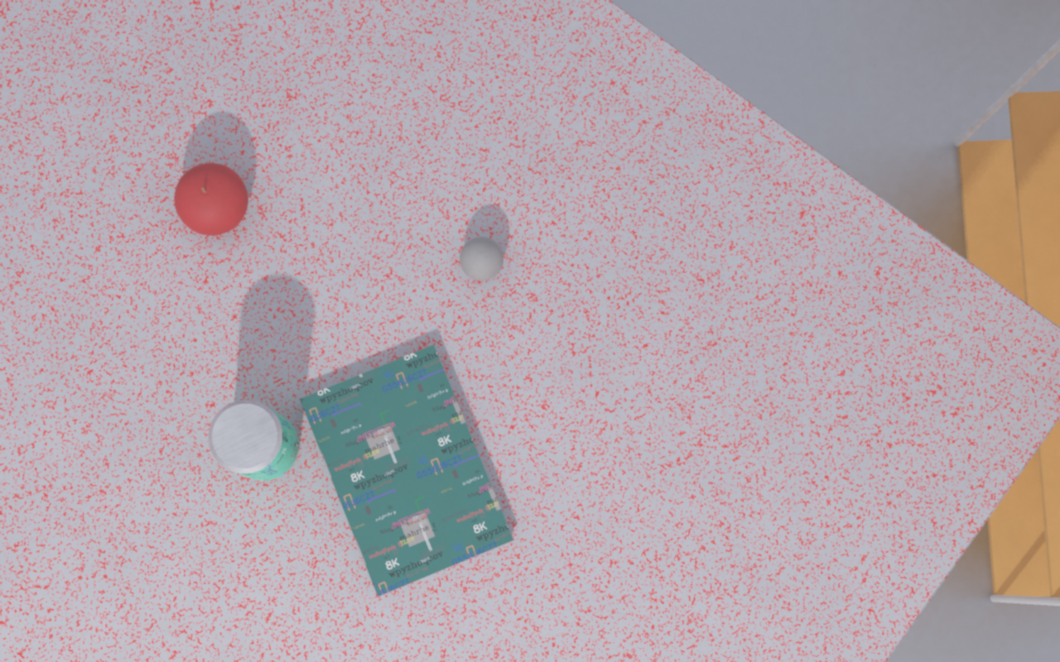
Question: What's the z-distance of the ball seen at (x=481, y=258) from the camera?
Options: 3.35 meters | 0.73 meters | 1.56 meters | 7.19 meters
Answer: 1.56 meters

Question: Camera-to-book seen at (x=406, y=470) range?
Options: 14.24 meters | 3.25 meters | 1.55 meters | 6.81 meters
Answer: 1.55 meters

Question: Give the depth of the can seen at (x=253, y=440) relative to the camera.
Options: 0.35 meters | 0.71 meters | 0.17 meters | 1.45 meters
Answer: 1.45 meters

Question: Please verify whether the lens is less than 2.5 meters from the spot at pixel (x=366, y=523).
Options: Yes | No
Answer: Yes

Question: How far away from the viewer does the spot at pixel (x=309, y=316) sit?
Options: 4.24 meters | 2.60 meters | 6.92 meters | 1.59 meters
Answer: 1.59 meters

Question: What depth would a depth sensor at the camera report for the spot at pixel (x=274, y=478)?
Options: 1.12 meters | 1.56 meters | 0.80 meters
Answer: 1.56 meters

